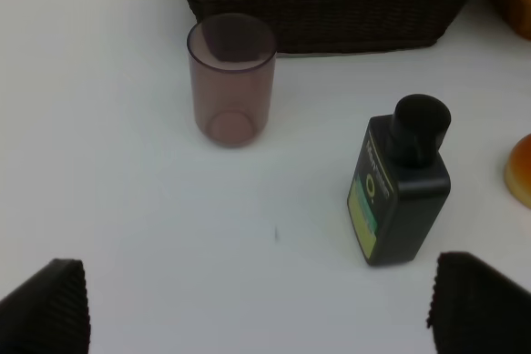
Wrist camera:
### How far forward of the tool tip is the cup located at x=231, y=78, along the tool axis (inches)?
11.2 in

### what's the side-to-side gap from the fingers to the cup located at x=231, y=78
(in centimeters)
left by 1.1 cm

